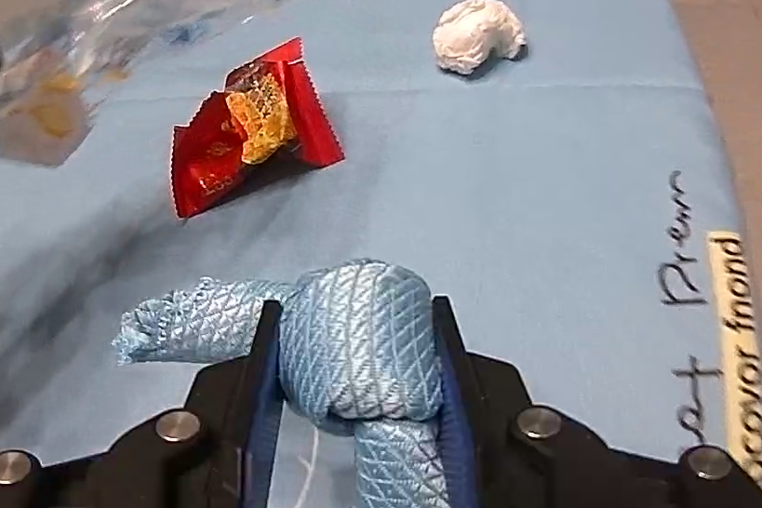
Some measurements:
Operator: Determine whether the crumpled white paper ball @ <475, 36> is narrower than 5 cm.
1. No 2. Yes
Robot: 2
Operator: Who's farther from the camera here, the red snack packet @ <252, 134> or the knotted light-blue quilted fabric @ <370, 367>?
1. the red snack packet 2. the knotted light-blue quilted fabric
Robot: 1
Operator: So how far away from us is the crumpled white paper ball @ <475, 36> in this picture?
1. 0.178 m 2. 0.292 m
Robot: 2
